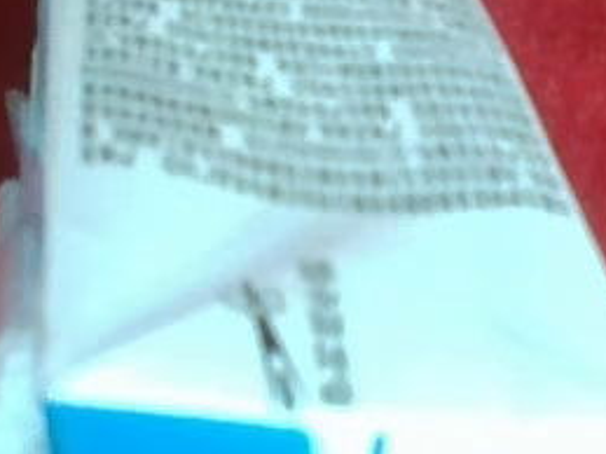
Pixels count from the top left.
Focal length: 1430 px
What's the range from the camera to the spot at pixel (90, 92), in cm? ~10.2 cm.
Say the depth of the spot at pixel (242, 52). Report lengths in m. ~0.112 m.
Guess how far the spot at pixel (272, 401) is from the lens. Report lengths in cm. ~8.1 cm.
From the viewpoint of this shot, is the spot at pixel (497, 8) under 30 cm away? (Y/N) Y.
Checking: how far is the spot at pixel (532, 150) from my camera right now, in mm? ~111 mm.
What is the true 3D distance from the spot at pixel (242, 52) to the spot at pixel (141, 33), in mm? ~8 mm.
